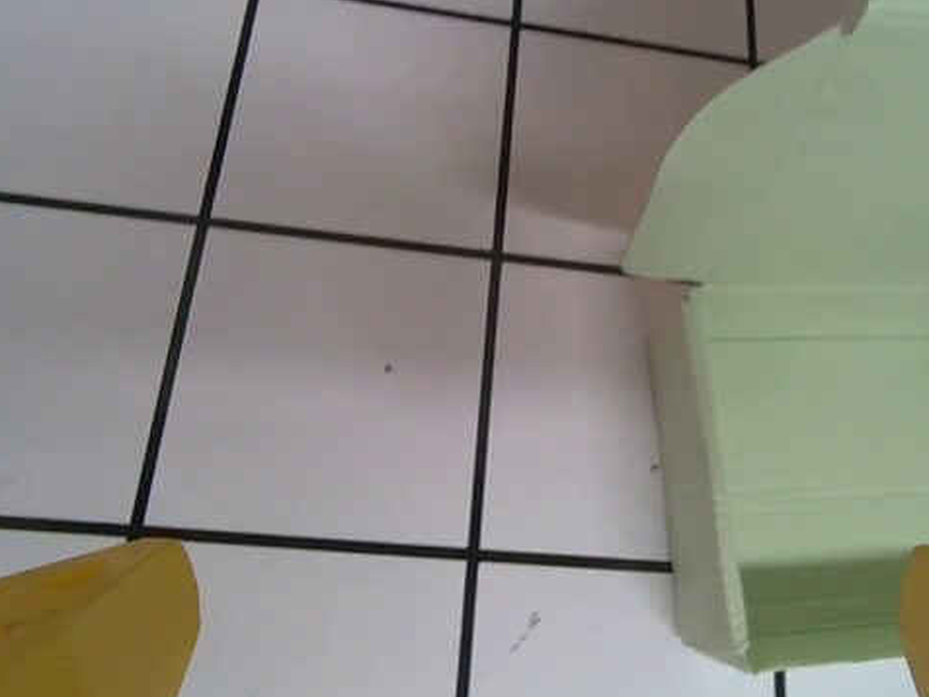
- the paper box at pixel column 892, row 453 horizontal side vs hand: Right.
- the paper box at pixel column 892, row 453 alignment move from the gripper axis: Right: 12.5 cm; down: 9.8 cm.
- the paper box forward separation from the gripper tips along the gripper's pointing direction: 15.3 cm.
